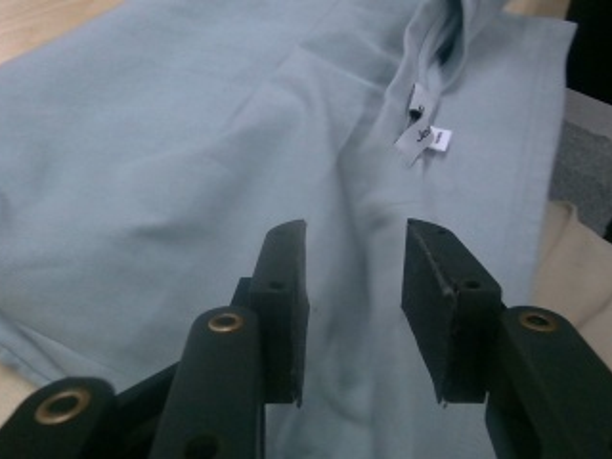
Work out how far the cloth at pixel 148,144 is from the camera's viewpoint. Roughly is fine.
174 mm.
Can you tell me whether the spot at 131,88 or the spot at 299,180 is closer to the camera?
The spot at 299,180.
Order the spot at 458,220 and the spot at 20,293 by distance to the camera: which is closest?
The spot at 20,293.
